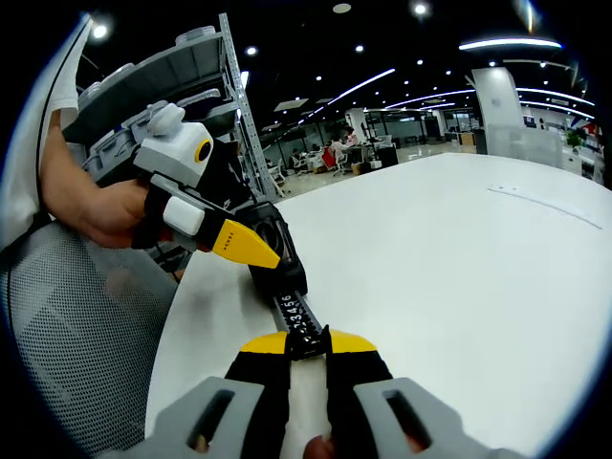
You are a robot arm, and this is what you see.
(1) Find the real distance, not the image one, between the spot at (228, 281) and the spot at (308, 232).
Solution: 5.7 inches
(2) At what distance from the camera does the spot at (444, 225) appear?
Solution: 8.7 inches
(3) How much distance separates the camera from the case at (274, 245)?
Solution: 6.8 inches
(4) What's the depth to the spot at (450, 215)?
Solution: 9.3 inches
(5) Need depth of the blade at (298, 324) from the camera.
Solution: 5.1 inches
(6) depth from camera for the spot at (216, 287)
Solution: 9.4 inches
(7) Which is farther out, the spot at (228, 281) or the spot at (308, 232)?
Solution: The spot at (308, 232)
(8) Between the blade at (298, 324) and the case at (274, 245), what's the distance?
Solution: 2.8 inches
